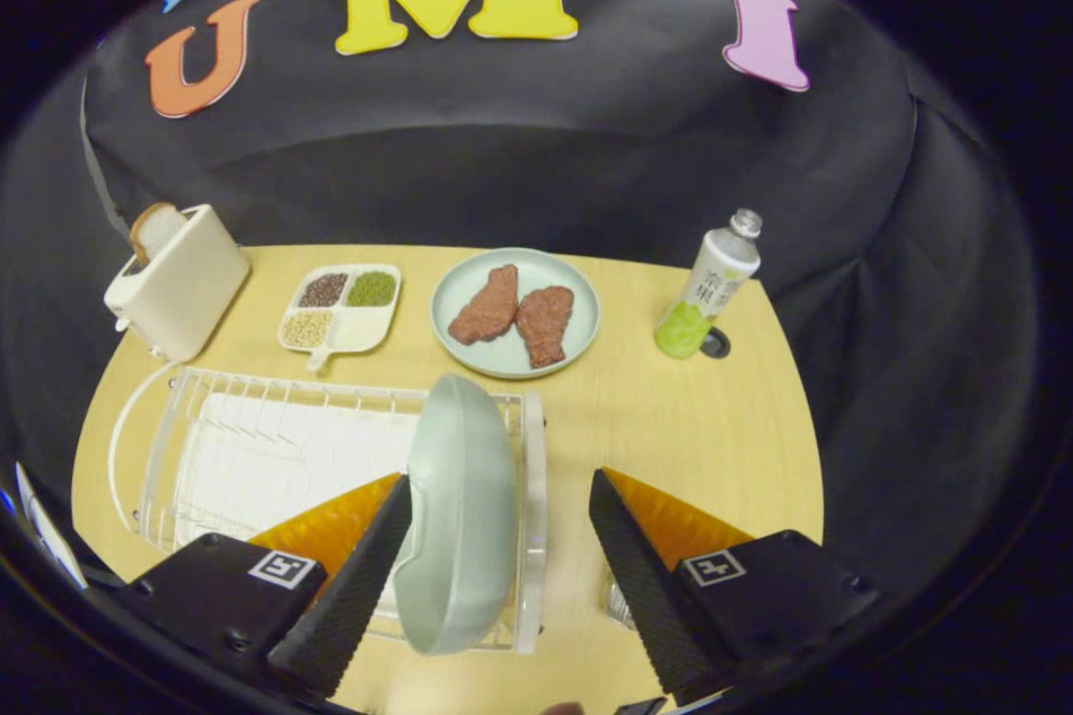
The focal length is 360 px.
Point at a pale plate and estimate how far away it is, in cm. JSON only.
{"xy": [495, 355], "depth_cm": 42.7}
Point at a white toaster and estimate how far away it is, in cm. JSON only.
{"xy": [200, 276], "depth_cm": 37.4}
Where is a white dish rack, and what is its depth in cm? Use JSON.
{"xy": [270, 443], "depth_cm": 32.7}
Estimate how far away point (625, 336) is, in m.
0.452
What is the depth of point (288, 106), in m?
0.381
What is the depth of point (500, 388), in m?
0.397
